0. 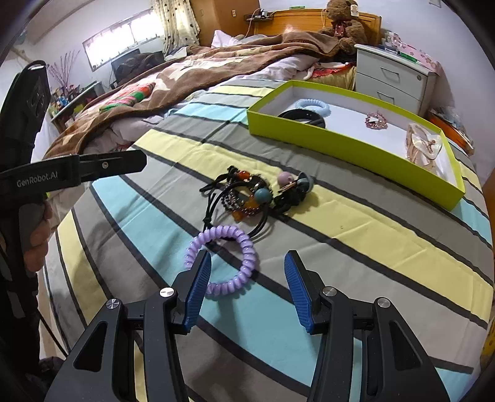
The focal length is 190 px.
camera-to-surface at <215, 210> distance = 168 mm
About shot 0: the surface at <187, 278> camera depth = 87 mm
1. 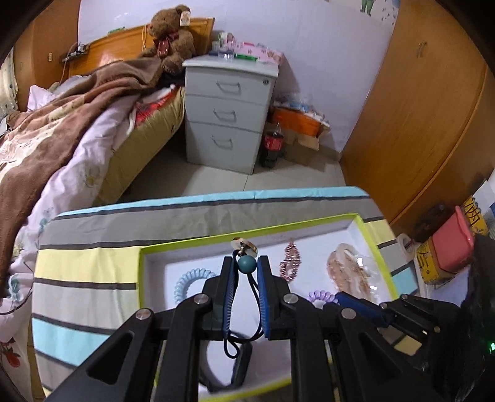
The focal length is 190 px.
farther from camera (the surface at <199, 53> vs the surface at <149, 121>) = The surface at <199, 53>
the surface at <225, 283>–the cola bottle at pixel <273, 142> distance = 959 mm
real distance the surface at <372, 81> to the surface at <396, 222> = 927 mm
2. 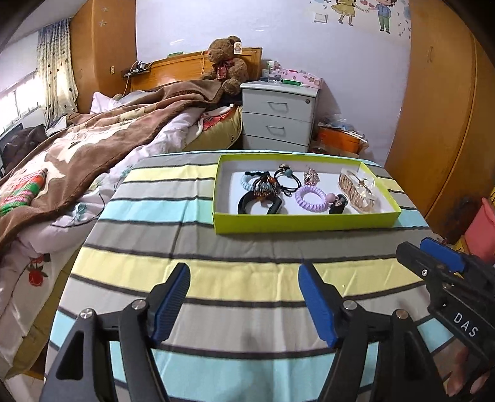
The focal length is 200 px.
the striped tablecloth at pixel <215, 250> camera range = 213 mm
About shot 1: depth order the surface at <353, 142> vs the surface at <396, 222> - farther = The surface at <353, 142>
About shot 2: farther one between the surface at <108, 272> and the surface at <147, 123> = The surface at <147, 123>
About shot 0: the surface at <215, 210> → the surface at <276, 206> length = 54 mm
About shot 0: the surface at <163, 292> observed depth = 74 mm
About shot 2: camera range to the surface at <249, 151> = 401 mm
